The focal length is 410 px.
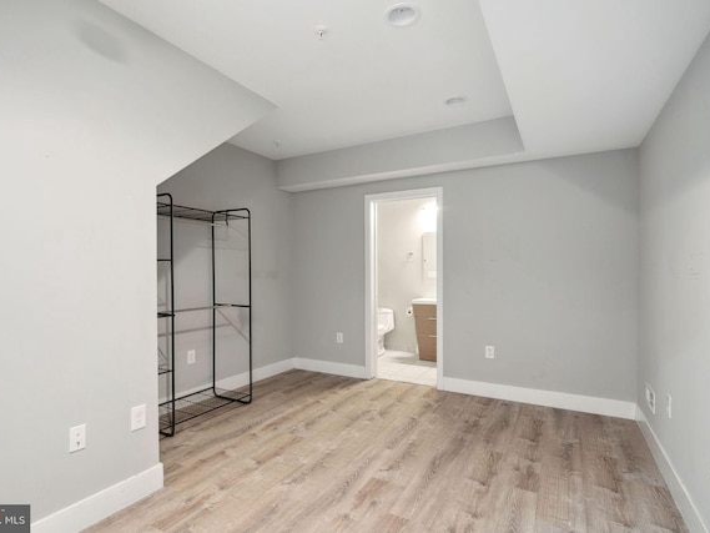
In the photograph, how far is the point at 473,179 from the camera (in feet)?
12.6

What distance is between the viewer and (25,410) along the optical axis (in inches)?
64.7

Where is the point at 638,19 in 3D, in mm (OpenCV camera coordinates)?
(1087, -949, 1604)

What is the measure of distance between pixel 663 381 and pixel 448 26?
2.33 metres

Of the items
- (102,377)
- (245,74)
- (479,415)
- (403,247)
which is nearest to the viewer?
(102,377)

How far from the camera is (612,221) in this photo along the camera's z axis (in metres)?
3.32

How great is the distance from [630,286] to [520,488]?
76.0 inches

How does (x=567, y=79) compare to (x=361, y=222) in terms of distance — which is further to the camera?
(x=361, y=222)

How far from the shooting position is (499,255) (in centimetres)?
374

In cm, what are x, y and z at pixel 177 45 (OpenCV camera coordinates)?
(-97, -121, 222)

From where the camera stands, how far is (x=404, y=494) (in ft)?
7.13

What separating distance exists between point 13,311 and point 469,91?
289 centimetres

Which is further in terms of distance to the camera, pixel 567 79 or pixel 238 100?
pixel 238 100

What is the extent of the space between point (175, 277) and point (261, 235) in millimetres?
1201

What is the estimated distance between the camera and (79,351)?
1.83m

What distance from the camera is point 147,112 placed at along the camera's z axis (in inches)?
83.1

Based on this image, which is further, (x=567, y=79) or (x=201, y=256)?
(x=201, y=256)

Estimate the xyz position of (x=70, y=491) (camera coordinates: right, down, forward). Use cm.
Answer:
(-127, 100, 179)

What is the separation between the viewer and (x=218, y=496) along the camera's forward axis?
2.12m

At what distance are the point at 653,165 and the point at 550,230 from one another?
0.93m

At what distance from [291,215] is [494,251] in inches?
91.4

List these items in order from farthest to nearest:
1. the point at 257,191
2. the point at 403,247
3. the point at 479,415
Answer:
the point at 403,247, the point at 257,191, the point at 479,415

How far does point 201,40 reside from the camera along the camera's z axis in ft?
7.14
